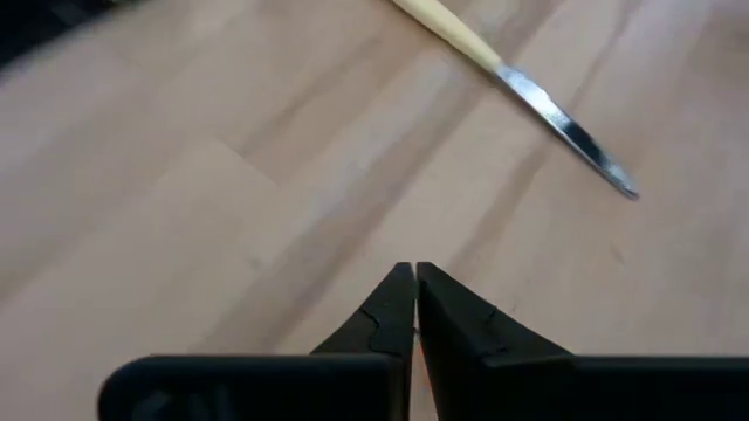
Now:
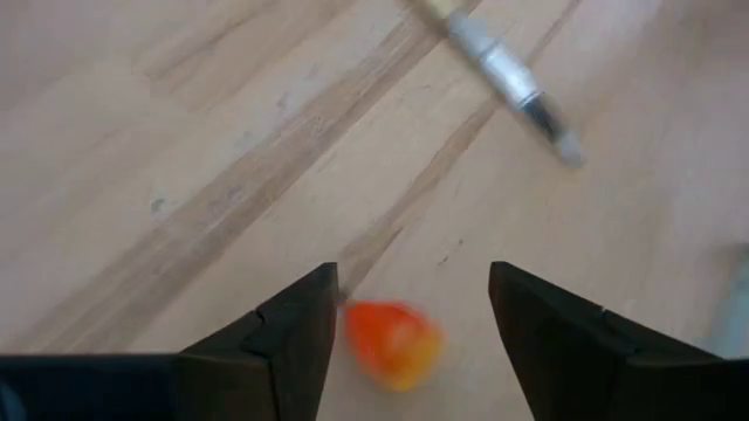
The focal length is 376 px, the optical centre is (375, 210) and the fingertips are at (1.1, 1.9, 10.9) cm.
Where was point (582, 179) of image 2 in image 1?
[642, 212]
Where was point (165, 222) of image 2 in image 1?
[263, 277]
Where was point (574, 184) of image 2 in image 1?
[634, 218]
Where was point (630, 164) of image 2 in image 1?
[691, 192]
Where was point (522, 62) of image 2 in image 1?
[569, 103]
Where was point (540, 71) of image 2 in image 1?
[585, 112]
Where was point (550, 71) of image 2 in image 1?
[597, 109]
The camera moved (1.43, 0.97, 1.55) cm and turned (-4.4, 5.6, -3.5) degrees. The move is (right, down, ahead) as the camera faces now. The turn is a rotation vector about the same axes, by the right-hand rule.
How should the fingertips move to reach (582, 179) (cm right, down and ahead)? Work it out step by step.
Same point in image 1: (642, 212)
Lens distortion: small
Without the rotation = (642, 212) rotated by (4.4, -5.6, 3.5) degrees = (591, 198)
Shift in y = 198 − 179 = 19 px
Pixels from centre = 198 − 210 = -12 px
Depth = (focal length × move down − pixels from centre × move ahead) ÷ shift = (376 × 0.97 − (-12) × 1.55) ÷ 19 = (364.72 − (-18.6)) ÷ 19 = 383.32 ÷ 19 = 20.2 cm
Right of the camera = (x − centre x) × depth ÷ focal length = (582 − 375) × 20.2 ÷ 376 = 11.1 cm
Down from the camera = (y − centre y) × depth ÷ focal length = (179 − 210) × 20.2 ÷ 376 = -1.7 cm
From the fingertips = (right, down, depth) − fingertips = (11.1, -1.7, 20.2) − (1.1, 1.9, 10.9) = (10.0, -3.6, 9.3) cm
If I closed now, would that point be between the fingertips? no
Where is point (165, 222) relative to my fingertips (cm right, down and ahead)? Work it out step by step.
Same point in image 1: (263, 277)
Lens distortion: small
Without the rotation = (263, 277) rotated by (4.4, -5.6, 3.5) degrees = (220, 241)
Shift in x = 220 − 165 = 55 px
Pixels from centre = 220 − 375 = -155 px
Depth = (focal length × move right − pixels from centre × move ahead) ÷ shift = (376 × 1.43 − (-155) × 1.55) ÷ 55 = (537.68 − (-240.25)) ÷ 55 = 777.93 ÷ 55 = 14.1 cm
Right of the camera = (x − centre x) × depth ÷ focal length = (165 − 375) × 14.1 ÷ 376 = -7.9 cm
Down from the camera = (y − centre y) × depth ÷ focal length = (222 − 210) × 14.1 ÷ 376 = 0.4 cm
From the fingertips = (right, down, depth) − fingertips = (-7.9, 0.4, 14.1) − (1.1, 1.9, 10.9) = (-9.0, -1.5, 3.2) cm
If I closed now, would that point be between the fingertips? no
